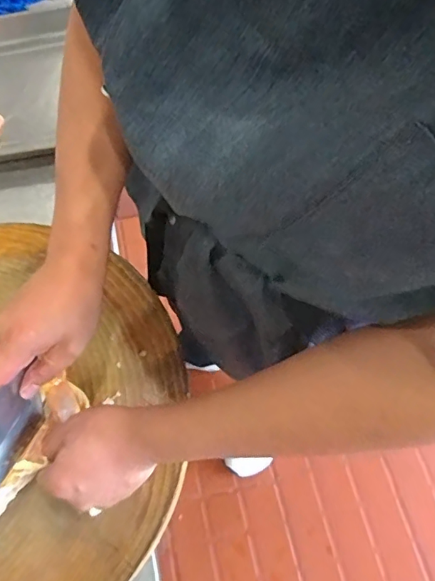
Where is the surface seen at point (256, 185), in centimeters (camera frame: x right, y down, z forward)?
(1.9, -5.1, 22.9)

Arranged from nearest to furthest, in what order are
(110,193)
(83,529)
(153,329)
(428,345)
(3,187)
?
(428,345)
(110,193)
(83,529)
(153,329)
(3,187)

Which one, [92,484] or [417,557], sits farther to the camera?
[417,557]

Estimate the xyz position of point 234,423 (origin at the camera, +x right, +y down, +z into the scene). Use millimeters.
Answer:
(12, 101, 389)

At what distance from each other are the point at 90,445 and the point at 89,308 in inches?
4.82

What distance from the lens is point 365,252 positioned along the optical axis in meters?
0.227

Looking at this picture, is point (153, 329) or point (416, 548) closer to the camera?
point (153, 329)

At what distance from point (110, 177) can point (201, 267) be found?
0.115 meters

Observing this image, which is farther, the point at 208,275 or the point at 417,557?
the point at 417,557

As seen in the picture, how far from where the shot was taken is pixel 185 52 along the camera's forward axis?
245 mm

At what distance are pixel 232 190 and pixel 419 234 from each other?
0.090 meters

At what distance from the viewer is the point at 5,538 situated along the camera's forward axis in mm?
476

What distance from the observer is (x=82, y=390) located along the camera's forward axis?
533 millimetres

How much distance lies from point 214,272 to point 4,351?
186 mm

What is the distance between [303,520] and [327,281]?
1175 mm

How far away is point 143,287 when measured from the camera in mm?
591

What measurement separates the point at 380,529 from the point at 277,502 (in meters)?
0.257

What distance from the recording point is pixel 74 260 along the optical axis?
40.6cm

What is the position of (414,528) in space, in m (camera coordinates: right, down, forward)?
(0.485, 0.583, 1.318)

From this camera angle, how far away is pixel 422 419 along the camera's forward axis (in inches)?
12.82

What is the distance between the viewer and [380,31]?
0.177 metres

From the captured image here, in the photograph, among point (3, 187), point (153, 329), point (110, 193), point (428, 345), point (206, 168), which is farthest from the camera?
point (3, 187)

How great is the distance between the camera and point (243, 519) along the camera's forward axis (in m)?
1.330
